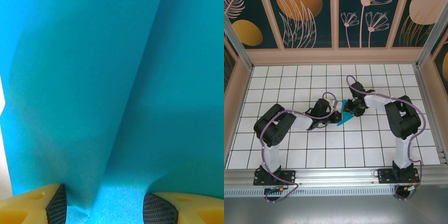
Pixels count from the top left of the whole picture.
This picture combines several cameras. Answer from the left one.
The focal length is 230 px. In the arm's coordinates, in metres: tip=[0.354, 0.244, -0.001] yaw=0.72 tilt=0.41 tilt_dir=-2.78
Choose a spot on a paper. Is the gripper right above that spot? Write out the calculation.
Paper: pixel (96, 82)
Where the gripper would land: (112, 195)
Error right in the picture ≈ -0.002 m
Error up in the picture ≈ 0.047 m
Picture right, in the arm's axes = (cos(yaw), sin(yaw)) = (cos(0.72), sin(0.72)) = (0.752, 0.659)
Picture up, in the arm's axes = (-sin(yaw), cos(yaw)) = (-0.659, 0.752)
Move = error right × picture right + error up × picture up = -0.002 × (0.752, 0.659) + 0.047 × (-0.659, 0.752) = (-0.032, 0.034) m
Goal = tip + move = (0.354, 0.244) + (-0.032, 0.034) = (0.322, 0.278) m
Distance to move = √((-0.032)² + 0.034²) = 0.047 m
Lined up (within 0.02 m)? 0.047 ≥ 0.02, so no
